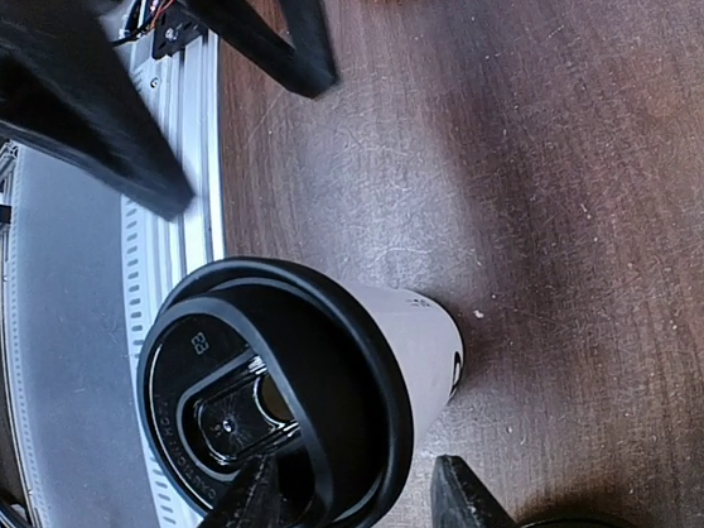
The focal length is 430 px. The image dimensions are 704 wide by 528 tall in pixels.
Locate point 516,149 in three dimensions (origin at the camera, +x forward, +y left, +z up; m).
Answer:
(0.190, -0.079, 0.054)

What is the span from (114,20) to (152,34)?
0.113 meters

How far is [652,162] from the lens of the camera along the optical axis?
0.516 feet

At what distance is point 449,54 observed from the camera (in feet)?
0.685

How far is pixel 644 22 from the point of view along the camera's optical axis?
15.7 centimetres

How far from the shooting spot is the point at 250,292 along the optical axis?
0.336 ft

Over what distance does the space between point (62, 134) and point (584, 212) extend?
0.198 metres

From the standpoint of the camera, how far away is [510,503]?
0.178 metres

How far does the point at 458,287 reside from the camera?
20.1 cm

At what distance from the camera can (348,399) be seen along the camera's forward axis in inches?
3.68

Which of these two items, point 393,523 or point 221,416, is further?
point 393,523

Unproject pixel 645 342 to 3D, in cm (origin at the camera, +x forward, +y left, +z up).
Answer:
(15.6, -12.9, -3.6)

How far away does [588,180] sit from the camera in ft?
0.566

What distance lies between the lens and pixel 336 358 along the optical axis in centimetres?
9.7

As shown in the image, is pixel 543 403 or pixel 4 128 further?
pixel 543 403

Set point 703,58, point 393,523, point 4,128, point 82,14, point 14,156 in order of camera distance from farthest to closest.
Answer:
1. point 14,156
2. point 393,523
3. point 703,58
4. point 4,128
5. point 82,14

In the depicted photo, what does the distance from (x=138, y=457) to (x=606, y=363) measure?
0.357 m

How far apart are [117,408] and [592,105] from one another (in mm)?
416

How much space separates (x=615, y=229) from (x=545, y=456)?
0.358ft

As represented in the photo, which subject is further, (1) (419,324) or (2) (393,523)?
(2) (393,523)

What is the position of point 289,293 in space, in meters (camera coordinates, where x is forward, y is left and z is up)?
(0.106, 0.016, -0.007)

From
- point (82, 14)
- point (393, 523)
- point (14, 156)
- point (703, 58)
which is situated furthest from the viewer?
point (14, 156)

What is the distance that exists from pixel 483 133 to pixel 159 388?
0.179m
